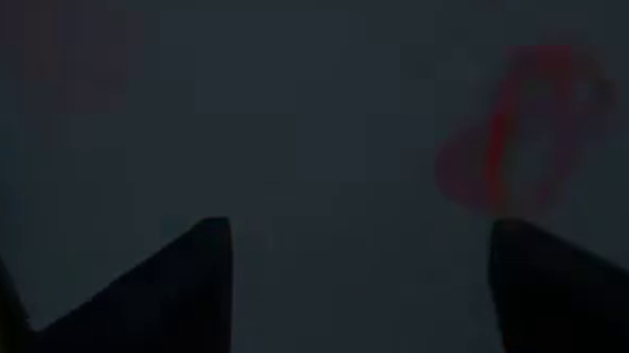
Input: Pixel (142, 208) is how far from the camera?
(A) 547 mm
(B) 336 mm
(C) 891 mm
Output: (B)
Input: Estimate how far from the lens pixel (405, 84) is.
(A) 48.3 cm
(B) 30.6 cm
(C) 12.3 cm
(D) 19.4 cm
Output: (B)
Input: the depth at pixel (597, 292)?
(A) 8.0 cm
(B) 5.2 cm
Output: (A)
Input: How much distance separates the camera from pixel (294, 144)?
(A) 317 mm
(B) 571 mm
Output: (A)
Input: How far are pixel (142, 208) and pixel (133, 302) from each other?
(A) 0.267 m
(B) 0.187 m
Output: (A)
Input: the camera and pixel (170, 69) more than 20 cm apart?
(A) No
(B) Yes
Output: (B)
